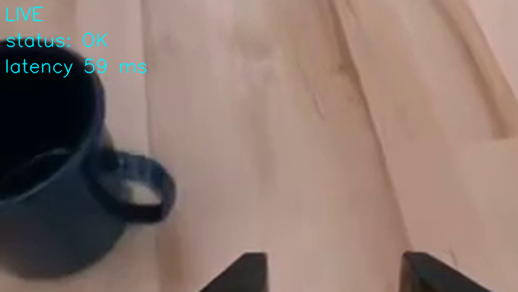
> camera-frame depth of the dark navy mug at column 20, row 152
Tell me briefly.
Around 14.8 inches.
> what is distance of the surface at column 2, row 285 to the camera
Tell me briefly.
About 14.0 inches from the camera.
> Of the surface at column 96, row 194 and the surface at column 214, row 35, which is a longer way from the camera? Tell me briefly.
The surface at column 214, row 35, I'd say.
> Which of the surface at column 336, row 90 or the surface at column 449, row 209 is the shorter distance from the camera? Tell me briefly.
That's the surface at column 449, row 209.
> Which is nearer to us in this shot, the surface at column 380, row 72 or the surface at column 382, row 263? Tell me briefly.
Closer: the surface at column 382, row 263
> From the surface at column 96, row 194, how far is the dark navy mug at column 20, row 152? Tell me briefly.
Roughly 3.5 inches.
